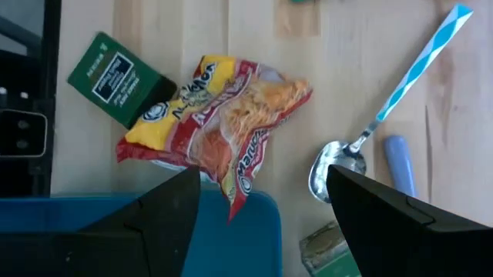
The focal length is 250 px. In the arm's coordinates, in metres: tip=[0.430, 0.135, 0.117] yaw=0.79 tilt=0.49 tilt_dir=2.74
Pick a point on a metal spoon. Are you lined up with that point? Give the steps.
Metal spoon: at (340, 153)
Going straight down, the gripper lands at: (283, 170)
Error right in the image ≈ 0.048 m
Error up in the image ≈ 0.014 m
Image right, in the arm's axes = (cos(yaw), sin(yaw)) = (cos(0.79), sin(0.79)) = (0.704, 0.710)
Image up, in the arm's axes = (-sin(yaw), cos(yaw)) = (-0.710, 0.704)
Move = error right × image right + error up × image up = 0.048 × (0.704, 0.710) + 0.014 × (-0.710, 0.704) = (0.024, 0.044) m
New position = tip + move = (0.430, 0.135) + (0.024, 0.044) = (0.454, 0.179) m
Distance to move = √(0.024² + 0.044²) = 0.050 m
Lined up (within 0.02 m)? 0.050 ≥ 0.02, so no
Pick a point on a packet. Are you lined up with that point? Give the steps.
Packet: at (206, 130)
Going straight down, the gripper lands at: (283, 170)
Error right in the image ≈ -0.045 m
Error up in the image ≈ 0.027 m
Image right, in the arm's axes = (cos(yaw), sin(yaw)) = (cos(0.79), sin(0.79)) = (0.704, 0.710)
Image up, in the arm's axes = (-sin(yaw), cos(yaw)) = (-0.710, 0.704)
Move = error right × image right + error up × image up = -0.045 × (0.704, 0.710) + 0.027 × (-0.710, 0.704) = (-0.051, -0.013) m
New position = tip + move = (0.430, 0.135) + (-0.051, -0.013) = (0.379, 0.122) m
Distance to move = √((-0.051)² + (-0.013)²) = 0.053 m
Lined up (within 0.02 m)? 0.053 ≥ 0.02, so no
